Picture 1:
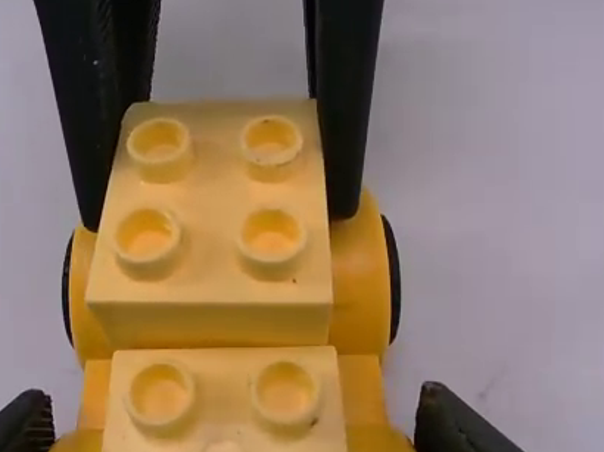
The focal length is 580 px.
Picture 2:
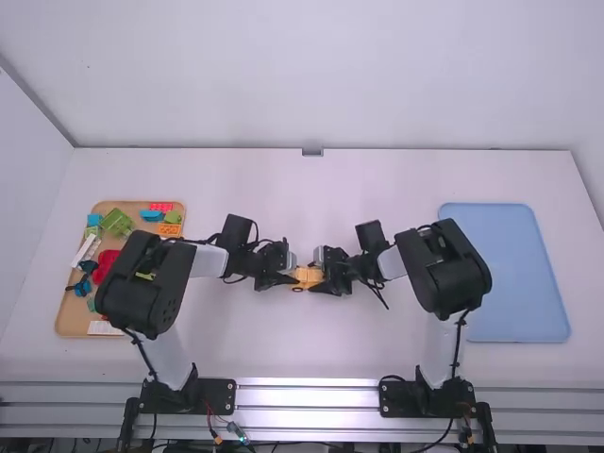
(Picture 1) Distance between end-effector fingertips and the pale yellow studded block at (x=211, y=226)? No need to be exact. Distance from the claw tips to the pale yellow studded block at (x=211, y=226) is estimated at 4 cm.
